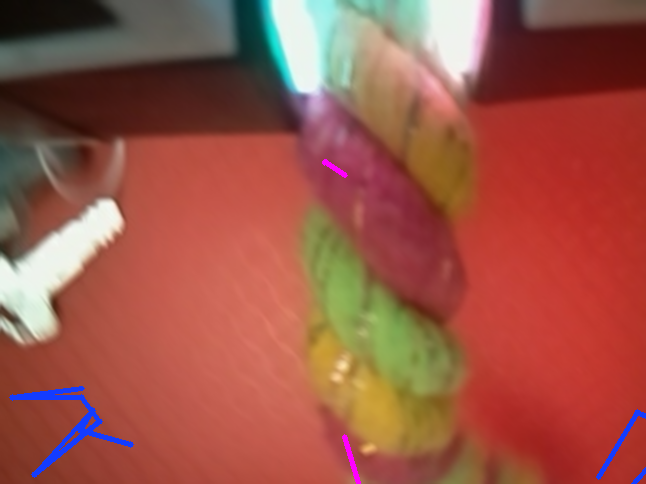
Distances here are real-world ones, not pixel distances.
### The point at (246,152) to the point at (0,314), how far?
About 0.098 m.

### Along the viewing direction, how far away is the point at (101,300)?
Looks like 0.178 m.

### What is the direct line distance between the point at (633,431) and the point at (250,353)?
Around 0.122 m.

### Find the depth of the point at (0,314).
Estimated at 0.181 m.

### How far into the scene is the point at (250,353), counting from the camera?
I'd say 0.169 m.

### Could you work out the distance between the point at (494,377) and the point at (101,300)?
Roughly 0.128 m in a straight line.

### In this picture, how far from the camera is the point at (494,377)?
It's about 0.158 m away.

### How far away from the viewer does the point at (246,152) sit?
It's 0.177 m away.

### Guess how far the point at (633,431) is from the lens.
Its depth is about 0.150 m.

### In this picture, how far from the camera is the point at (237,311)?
It's about 0.172 m away.

